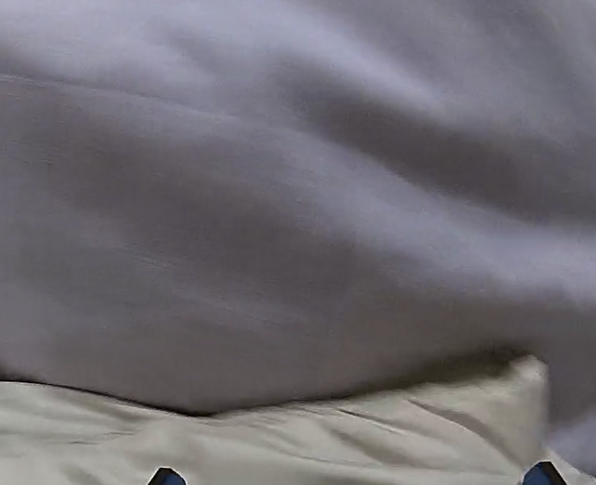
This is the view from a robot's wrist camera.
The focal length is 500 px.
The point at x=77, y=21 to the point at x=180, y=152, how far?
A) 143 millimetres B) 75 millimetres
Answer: B)
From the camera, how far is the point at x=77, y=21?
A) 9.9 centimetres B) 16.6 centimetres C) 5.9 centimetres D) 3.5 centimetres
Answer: B)
